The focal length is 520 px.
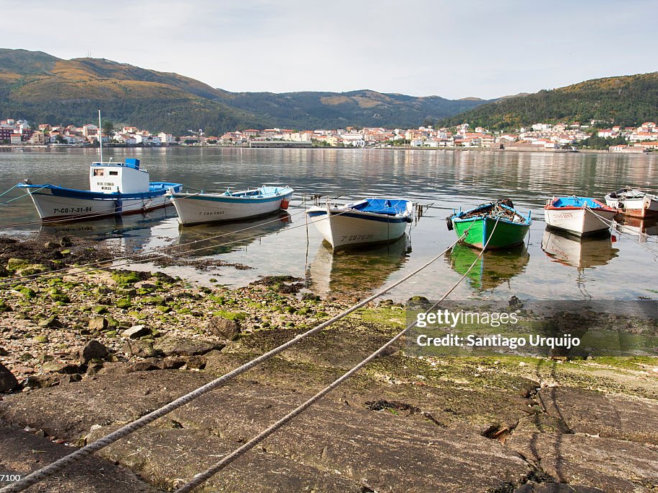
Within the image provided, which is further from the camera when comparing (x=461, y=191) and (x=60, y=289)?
(x=461, y=191)

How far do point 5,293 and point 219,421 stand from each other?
770cm

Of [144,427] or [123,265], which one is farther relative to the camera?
[123,265]

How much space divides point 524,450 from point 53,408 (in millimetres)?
4566

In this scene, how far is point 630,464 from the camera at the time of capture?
14.6 ft

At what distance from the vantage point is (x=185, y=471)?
13.7 ft

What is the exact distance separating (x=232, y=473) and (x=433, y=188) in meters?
37.4

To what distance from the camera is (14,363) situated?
6745mm

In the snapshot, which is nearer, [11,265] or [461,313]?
[461,313]

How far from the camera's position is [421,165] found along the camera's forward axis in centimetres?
7657

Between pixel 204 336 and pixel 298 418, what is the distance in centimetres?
361

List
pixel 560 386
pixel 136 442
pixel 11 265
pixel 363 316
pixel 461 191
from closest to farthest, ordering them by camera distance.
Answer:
pixel 136 442 < pixel 560 386 < pixel 363 316 < pixel 11 265 < pixel 461 191

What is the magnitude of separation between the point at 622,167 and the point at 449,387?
8335cm

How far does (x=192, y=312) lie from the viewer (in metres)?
9.64

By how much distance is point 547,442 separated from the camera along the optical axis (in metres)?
4.84

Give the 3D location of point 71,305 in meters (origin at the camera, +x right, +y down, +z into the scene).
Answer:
(-4.86, 1.12, 9.83)

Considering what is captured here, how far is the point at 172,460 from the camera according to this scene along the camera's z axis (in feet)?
14.2

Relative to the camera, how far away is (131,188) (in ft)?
79.1

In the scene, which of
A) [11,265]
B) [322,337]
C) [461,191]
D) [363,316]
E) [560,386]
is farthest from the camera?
[461,191]

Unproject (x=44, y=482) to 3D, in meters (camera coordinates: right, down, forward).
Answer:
(-2.14, 1.77, 3.92)

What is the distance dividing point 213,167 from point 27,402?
65581 millimetres

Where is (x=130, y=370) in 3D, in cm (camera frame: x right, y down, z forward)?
(-243, 152, 638)

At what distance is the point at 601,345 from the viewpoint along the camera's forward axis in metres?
8.52
